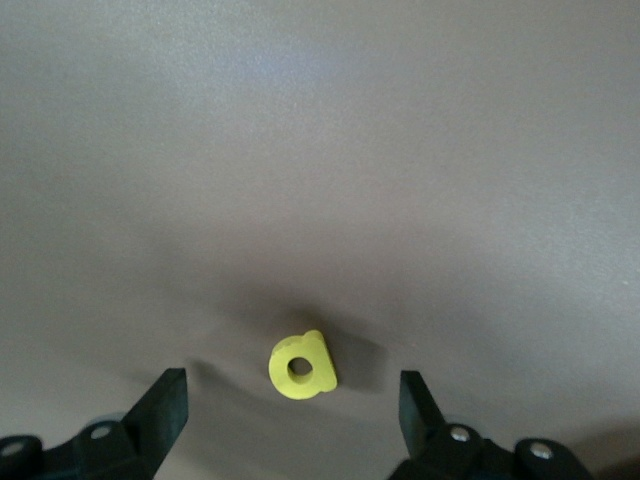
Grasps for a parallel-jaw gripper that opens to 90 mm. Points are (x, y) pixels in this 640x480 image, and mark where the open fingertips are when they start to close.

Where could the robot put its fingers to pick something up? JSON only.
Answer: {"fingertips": [[247, 379], [357, 346]]}

